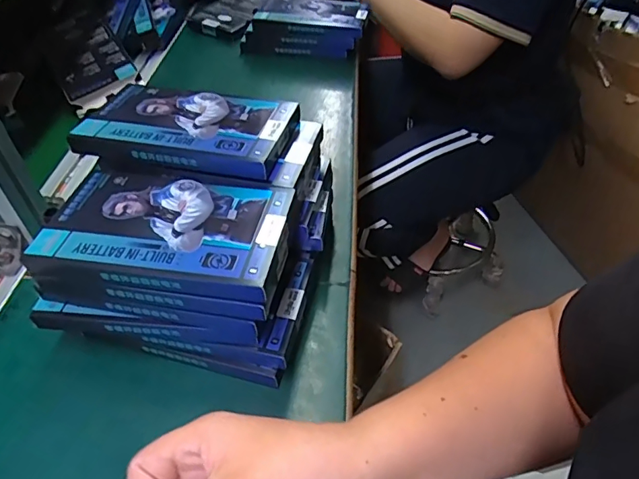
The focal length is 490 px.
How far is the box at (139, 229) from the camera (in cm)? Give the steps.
Edges: (44, 227), (287, 255)
True span: about 17.5 cm
Span in the image = sqrt((287 - 44)^2 + (255 - 227)^2) = 245 px
Distance from the camera = focal length * true span / span in the image = 490 * 17.5 / 245 = 35.0 cm
